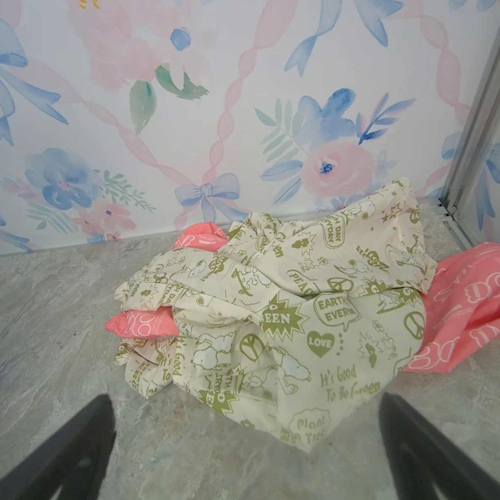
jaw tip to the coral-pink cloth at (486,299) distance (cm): 40
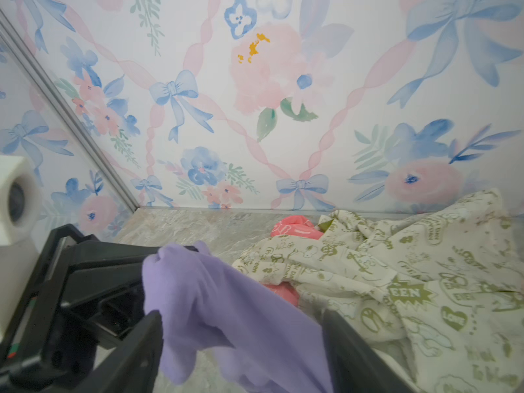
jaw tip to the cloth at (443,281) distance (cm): 34
